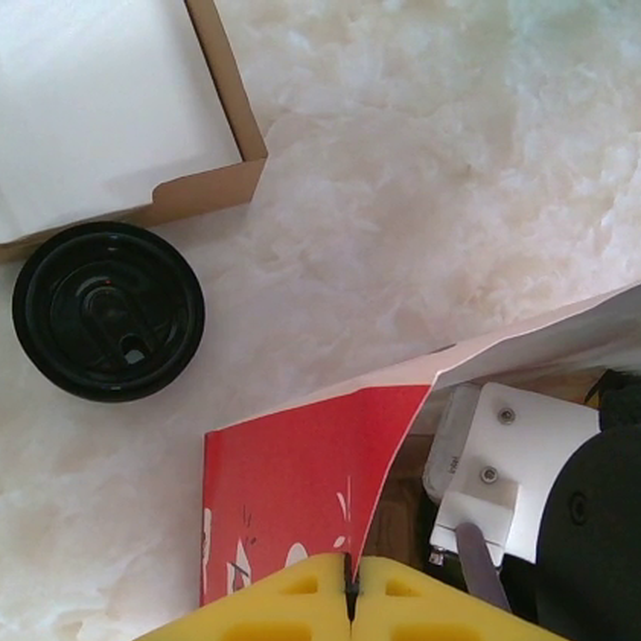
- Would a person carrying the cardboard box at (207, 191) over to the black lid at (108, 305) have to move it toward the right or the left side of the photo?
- left
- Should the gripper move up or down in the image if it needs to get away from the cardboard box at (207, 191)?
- down
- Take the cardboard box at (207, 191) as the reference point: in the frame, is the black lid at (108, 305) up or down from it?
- down
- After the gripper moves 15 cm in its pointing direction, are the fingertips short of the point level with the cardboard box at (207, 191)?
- yes
